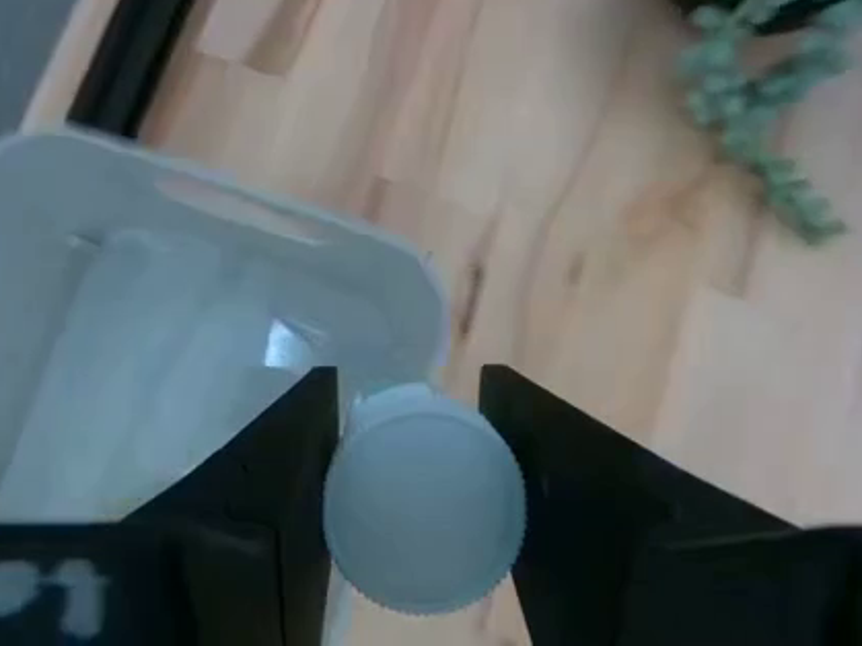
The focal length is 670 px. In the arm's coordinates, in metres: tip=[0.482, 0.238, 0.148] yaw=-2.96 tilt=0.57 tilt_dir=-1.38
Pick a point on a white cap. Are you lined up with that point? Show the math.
White cap: pixel (426, 503)
Going straight down, the gripper lands at: (418, 398)
Offset right in the picture ≈ -0.002 m
Offset up in the picture ≈ -0.014 m
Picture right, in the arm's axes = (cos(yaw), sin(yaw)) = (cos(-2.96), sin(-2.96)) = (-0.984, -0.181)
Picture up, in the arm's axes = (-sin(yaw), cos(yaw)) = (0.181, -0.984)
Move = offset right · picture right + offset up · picture up = -0.002 · (-0.984, -0.181) + (-0.014) · (0.181, -0.984) = (-0.001, 0.014) m
Goal = tip + move = (0.482, 0.238) + (-0.001, 0.014) = (0.481, 0.252) m
Distance to move = √((-0.001)² + 0.014²) = 0.014 m
Lined up (within 0.02 m)? 0.014 < 0.02, so yes
